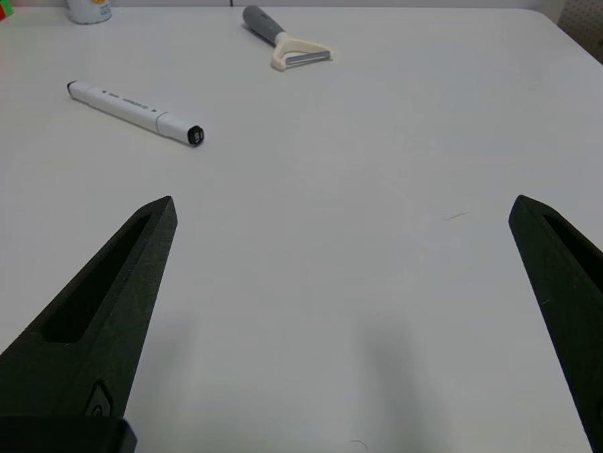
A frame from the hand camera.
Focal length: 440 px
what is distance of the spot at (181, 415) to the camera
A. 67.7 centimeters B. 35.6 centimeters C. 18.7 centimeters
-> C
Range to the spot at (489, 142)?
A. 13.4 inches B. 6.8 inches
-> A
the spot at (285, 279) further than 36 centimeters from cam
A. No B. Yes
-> A
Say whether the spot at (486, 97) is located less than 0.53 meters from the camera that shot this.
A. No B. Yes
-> B
